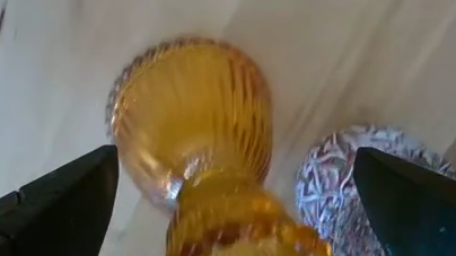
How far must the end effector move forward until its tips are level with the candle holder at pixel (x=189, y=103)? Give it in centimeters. Something like 2.1 centimeters.
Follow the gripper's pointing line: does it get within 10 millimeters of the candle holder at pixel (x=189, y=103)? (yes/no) No.
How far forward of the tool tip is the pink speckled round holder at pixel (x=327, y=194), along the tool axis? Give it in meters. Close to 0.025 meters.
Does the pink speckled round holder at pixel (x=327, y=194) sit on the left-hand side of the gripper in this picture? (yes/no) No.
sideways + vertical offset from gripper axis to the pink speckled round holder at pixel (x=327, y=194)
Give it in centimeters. Shift 3.7 centimeters to the right and 2.5 centimeters down.
